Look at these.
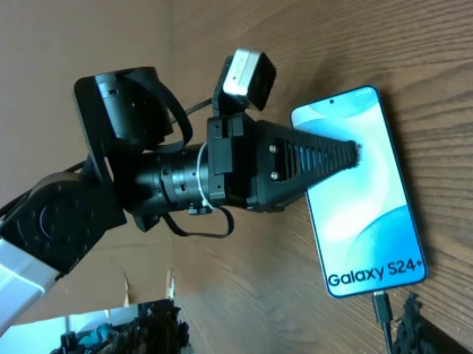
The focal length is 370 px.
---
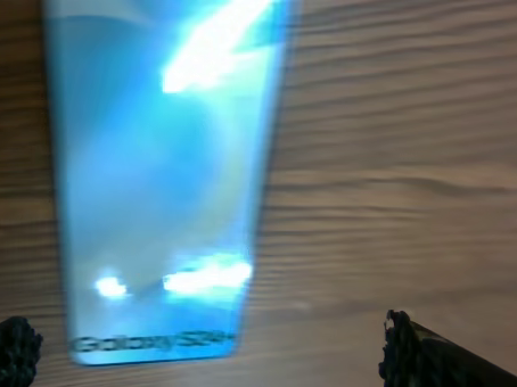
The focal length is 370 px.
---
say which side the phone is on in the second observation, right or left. left
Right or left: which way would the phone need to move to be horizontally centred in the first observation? left
